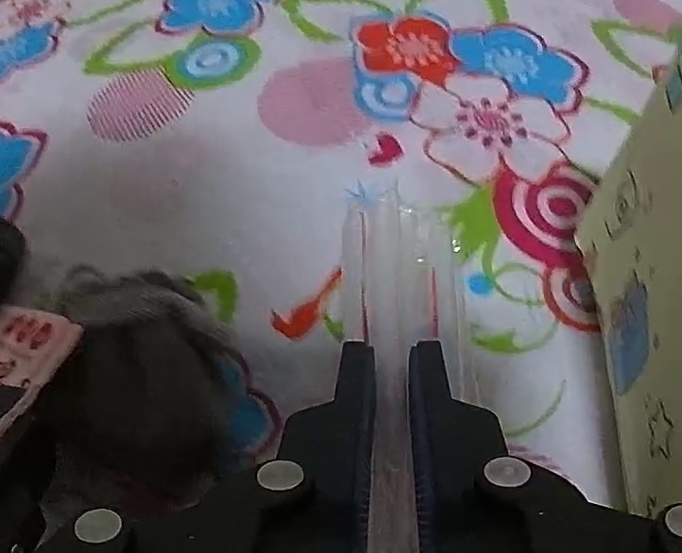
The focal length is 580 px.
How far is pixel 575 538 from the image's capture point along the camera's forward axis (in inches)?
2.50

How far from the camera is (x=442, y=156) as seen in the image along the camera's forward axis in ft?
0.736

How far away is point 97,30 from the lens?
301mm

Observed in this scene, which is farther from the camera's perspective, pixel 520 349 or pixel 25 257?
pixel 25 257

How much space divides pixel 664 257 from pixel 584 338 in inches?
2.37

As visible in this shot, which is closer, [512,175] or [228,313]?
[228,313]

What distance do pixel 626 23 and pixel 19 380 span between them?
343 mm

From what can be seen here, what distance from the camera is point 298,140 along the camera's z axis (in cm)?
23.3

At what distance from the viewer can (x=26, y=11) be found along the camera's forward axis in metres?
0.330

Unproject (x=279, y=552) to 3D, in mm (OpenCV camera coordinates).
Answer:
(-8, 36, 69)

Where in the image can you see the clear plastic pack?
[407,266]

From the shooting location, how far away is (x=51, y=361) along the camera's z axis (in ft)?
0.406

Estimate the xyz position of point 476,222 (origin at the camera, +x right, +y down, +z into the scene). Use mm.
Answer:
(48, -19, 203)

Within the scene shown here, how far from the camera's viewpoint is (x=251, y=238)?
0.204 meters

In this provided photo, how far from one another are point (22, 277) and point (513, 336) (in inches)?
6.93

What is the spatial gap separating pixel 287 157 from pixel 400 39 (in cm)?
10.1

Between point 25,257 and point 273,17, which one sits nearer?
point 25,257

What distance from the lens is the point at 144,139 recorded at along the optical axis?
23.8 cm
